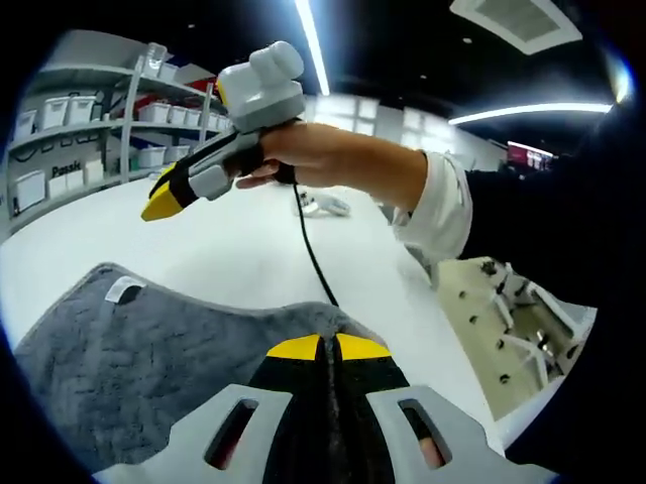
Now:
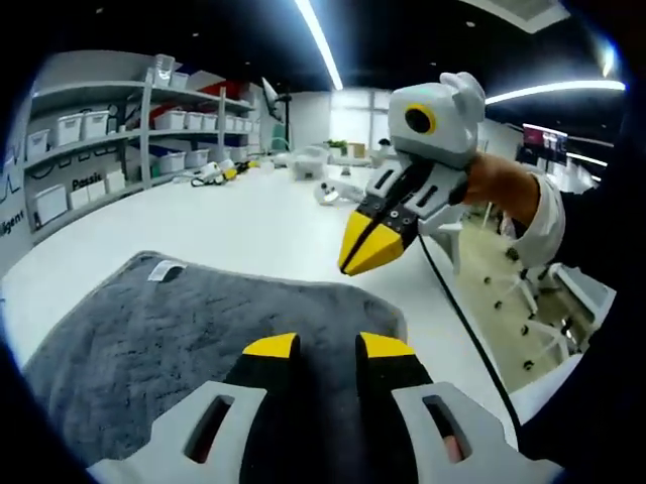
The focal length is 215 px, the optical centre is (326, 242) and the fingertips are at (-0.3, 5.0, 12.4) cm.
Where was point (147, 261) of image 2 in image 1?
[107, 275]
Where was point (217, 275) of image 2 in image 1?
[177, 302]
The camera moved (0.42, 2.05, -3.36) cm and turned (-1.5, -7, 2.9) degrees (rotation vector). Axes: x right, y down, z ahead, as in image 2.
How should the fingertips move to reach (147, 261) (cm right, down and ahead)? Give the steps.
In image 1: (107, 275)
Lens distortion: too large to triangulate
Depth by eye ≈ 20.5 cm
Right of the camera ≈ -23.0 cm
Down from the camera ≈ 2.5 cm
Offset = (right, down, depth) − fingertips = (-23.0, 2.5, 20.5) − (-0.3, 5.0, 12.4) = (-22.7, -2.5, 8.1) cm
Between the fingers? no
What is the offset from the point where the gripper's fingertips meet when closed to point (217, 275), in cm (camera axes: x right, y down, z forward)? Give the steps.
In image 1: (177, 302)
Lens distortion: too large to triangulate
Depth by eye ≈ 20.5 cm
Right of the camera ≈ -11.5 cm
Down from the camera ≈ 3.5 cm
Offset = (right, down, depth) − fingertips = (-11.5, 3.5, 20.5) − (-0.3, 5.0, 12.4) = (-11.2, -1.5, 8.1) cm
Between the fingers? no
